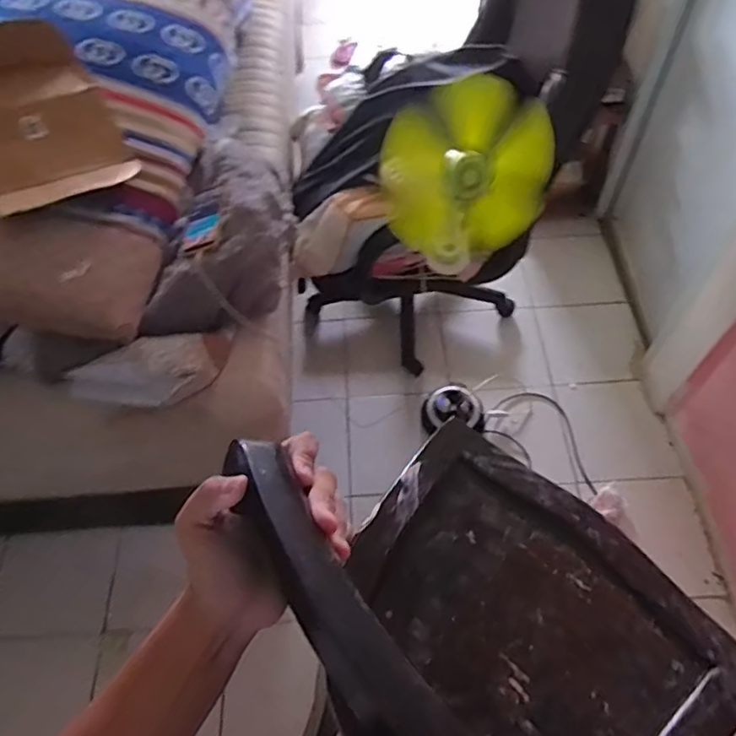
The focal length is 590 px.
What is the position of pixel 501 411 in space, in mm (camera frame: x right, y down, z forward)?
(395, 128, 1756)

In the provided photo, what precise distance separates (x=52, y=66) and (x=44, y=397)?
25.73 inches

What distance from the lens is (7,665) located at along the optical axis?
1.574m

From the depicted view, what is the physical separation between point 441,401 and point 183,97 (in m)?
1.020

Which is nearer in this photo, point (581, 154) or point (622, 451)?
point (622, 451)

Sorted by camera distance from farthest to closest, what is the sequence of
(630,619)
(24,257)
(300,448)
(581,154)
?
(581,154) > (24,257) > (630,619) > (300,448)

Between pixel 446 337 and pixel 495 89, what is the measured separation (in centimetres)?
96.7

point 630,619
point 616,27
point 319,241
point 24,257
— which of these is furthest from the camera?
point 319,241

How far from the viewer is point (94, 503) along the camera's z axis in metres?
1.611

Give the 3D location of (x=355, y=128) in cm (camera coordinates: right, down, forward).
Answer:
(-3.0, -58.2, 144.6)

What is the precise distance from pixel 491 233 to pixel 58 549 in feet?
4.607

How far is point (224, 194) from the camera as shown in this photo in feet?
3.791

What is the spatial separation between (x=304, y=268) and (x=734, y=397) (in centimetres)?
107.4

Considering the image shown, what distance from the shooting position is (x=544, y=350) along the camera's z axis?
6.233ft

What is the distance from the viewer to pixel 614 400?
179.2cm

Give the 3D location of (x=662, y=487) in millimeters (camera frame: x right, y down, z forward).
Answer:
(819, 331, 1650)

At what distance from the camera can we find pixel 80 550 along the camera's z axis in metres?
1.630

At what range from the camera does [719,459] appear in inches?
59.38

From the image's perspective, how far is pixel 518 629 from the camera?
0.647 meters

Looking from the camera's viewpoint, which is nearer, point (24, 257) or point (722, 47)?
point (24, 257)

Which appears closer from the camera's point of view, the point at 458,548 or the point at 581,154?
the point at 458,548

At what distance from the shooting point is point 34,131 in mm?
1115

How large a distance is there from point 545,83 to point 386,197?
0.405 meters
